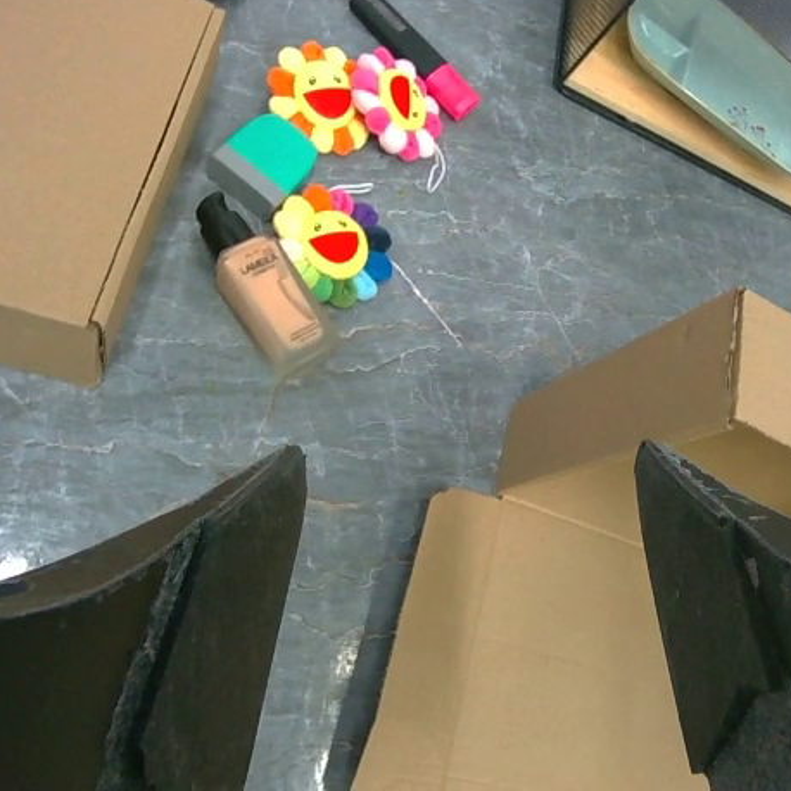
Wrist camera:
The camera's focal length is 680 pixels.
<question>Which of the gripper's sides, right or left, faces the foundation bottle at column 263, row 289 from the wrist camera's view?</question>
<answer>Left.</answer>
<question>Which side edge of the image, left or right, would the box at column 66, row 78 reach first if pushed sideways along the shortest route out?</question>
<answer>Left.</answer>
